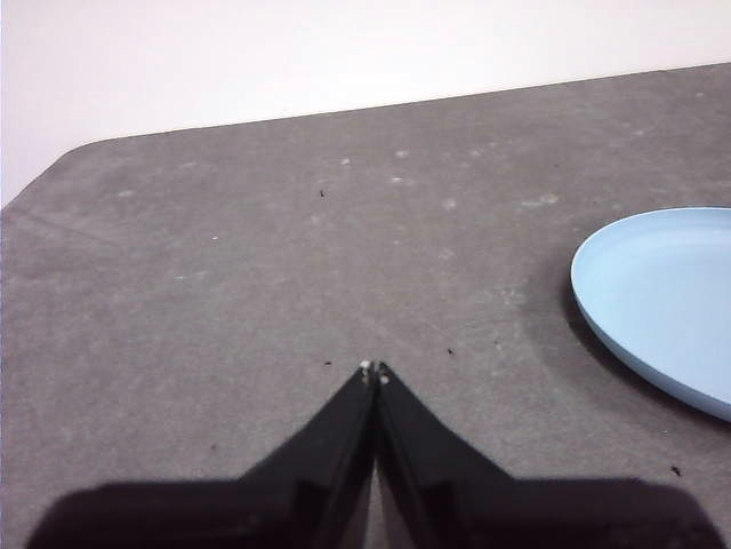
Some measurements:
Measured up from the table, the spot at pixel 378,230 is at 0 cm.
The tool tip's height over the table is 12 cm.
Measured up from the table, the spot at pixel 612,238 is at 2 cm.
